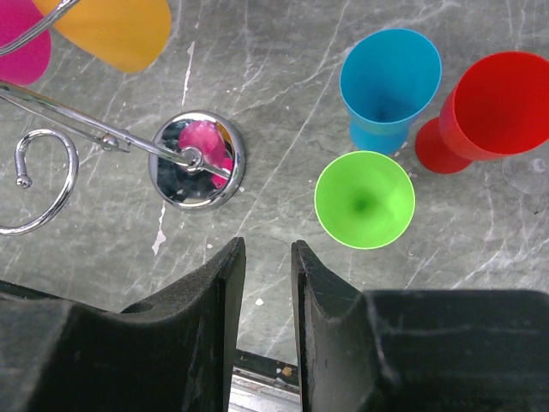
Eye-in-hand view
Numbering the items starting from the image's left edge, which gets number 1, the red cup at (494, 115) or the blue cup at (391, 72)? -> the blue cup
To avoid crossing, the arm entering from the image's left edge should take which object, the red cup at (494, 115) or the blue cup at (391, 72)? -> the blue cup
